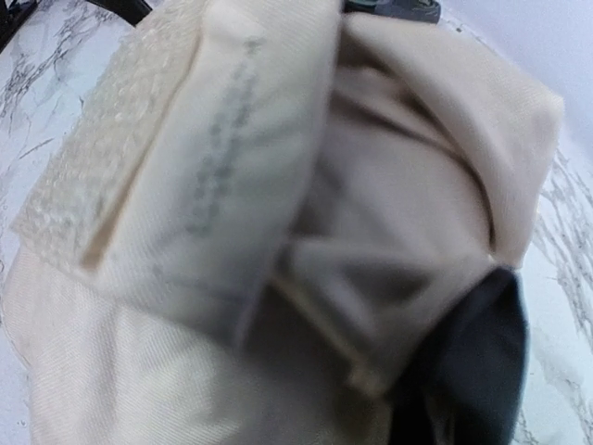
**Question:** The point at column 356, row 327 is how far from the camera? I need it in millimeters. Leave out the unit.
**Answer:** 119

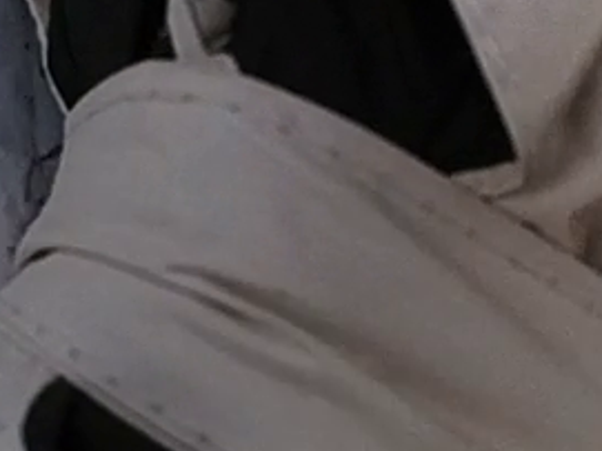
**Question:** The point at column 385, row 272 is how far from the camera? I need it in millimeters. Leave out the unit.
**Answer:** 54

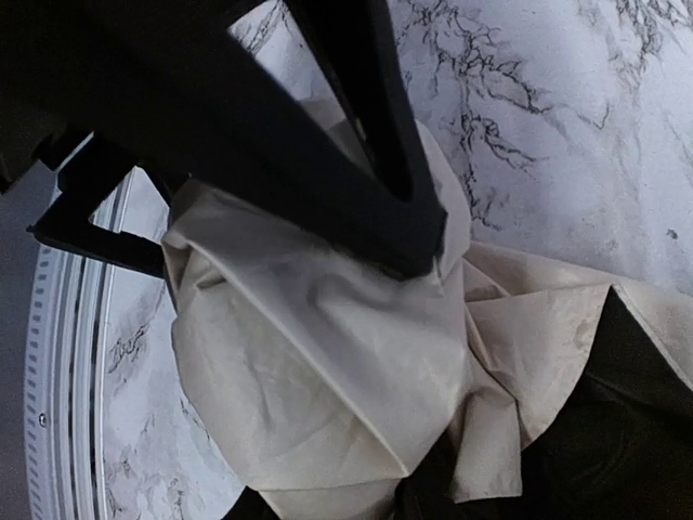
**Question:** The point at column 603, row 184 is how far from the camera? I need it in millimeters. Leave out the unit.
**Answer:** 115

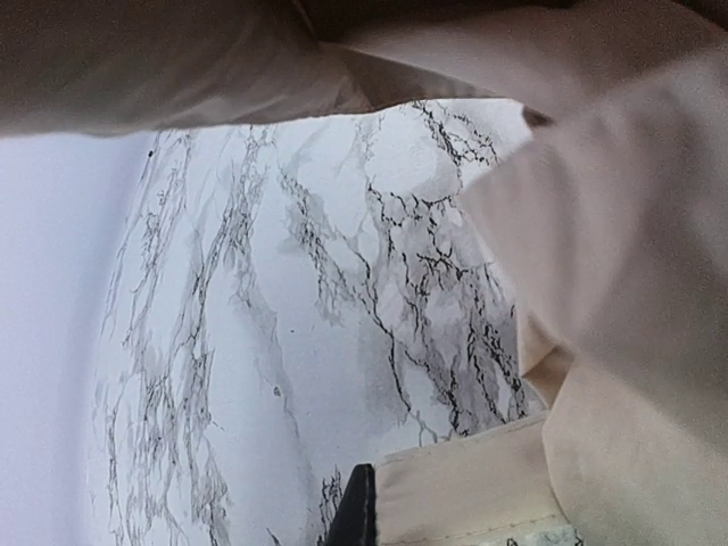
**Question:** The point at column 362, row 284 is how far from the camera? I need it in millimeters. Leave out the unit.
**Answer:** 191

